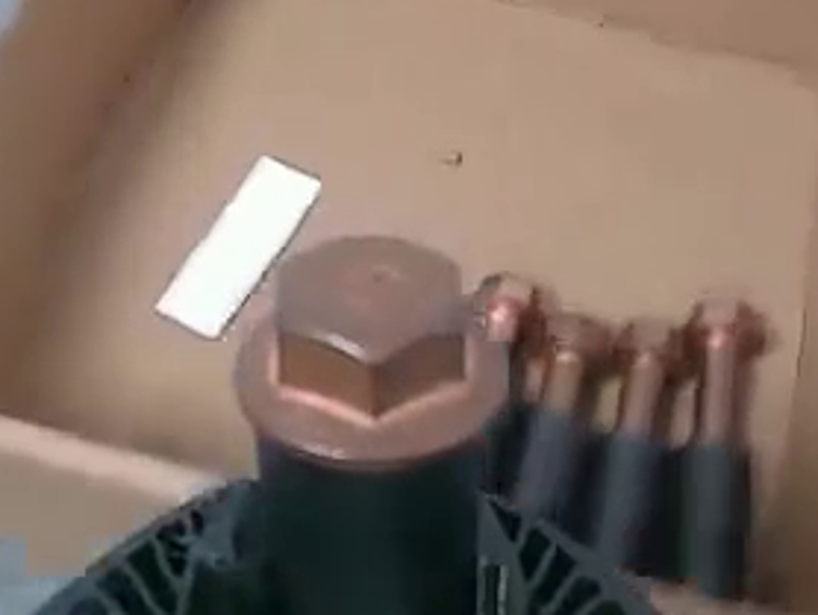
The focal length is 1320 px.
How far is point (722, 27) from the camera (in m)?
0.369
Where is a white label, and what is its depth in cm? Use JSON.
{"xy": [242, 245], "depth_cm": 33.2}
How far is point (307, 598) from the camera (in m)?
0.116
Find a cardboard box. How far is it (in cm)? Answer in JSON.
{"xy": [36, 63], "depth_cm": 30.0}
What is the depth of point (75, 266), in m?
0.327
